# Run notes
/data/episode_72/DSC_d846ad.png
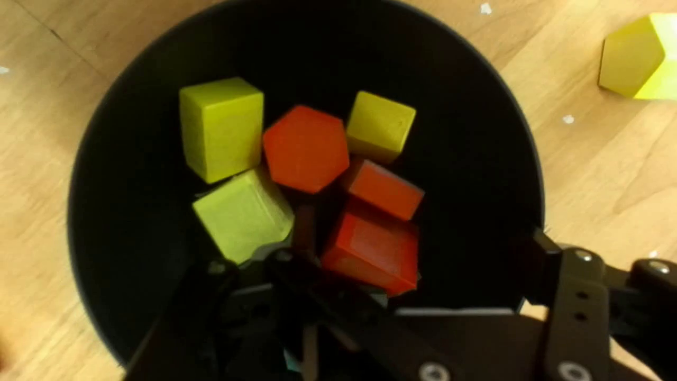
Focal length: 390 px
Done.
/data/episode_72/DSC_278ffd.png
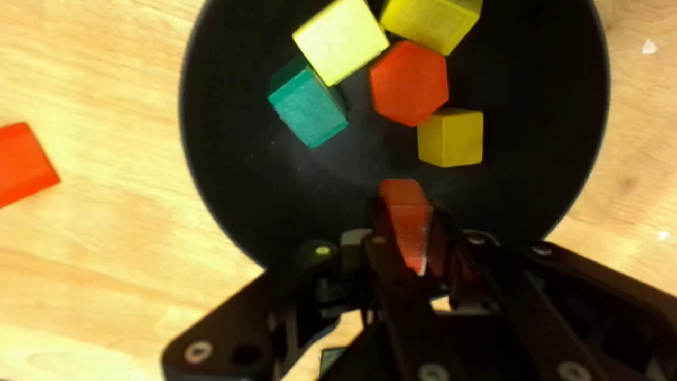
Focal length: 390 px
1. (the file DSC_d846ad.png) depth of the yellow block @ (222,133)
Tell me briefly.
I'd say 15.2 centimetres.
